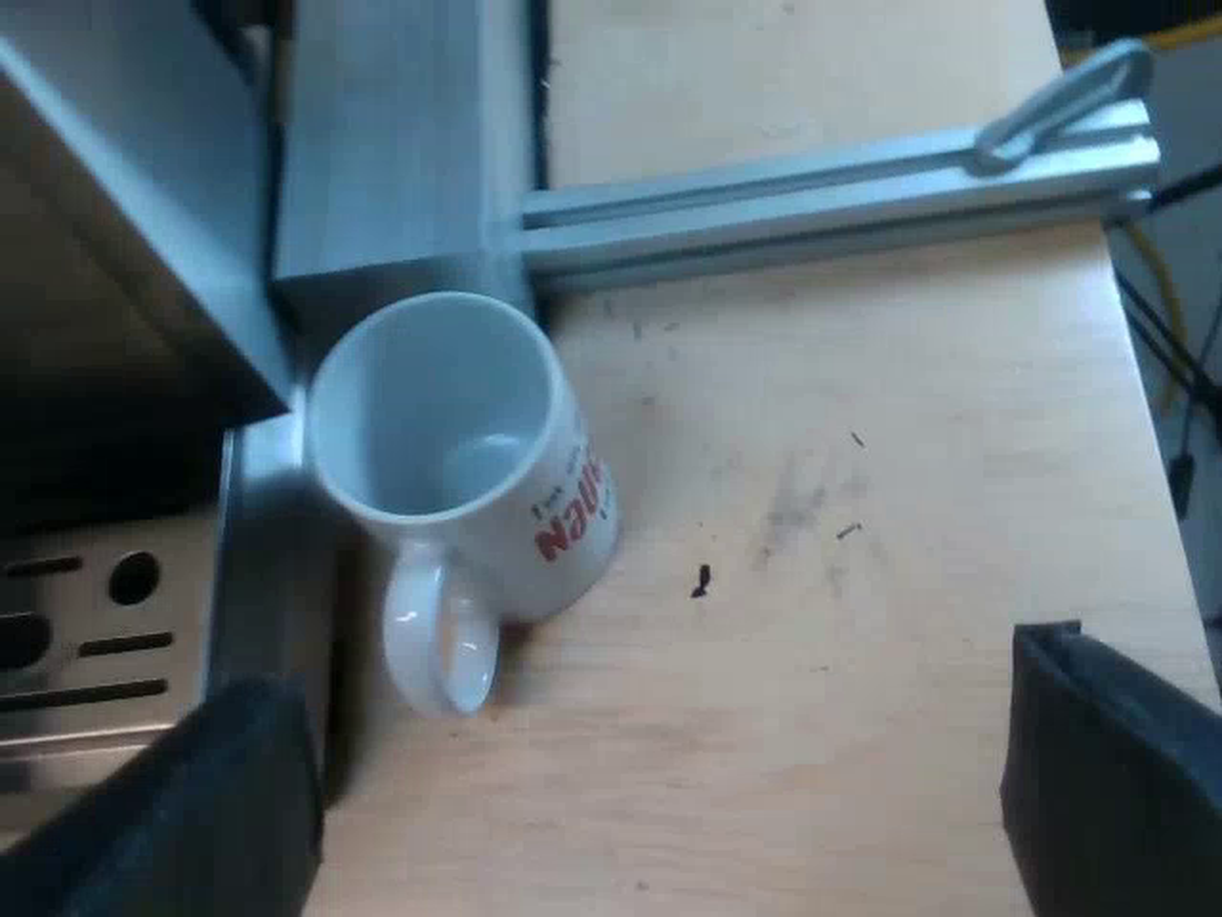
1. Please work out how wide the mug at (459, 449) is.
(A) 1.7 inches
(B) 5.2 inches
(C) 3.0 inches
(C) 3.0 inches
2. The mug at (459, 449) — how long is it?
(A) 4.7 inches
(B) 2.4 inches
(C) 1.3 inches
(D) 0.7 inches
(A) 4.7 inches
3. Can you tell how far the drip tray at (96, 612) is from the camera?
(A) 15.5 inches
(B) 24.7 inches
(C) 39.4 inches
(A) 15.5 inches
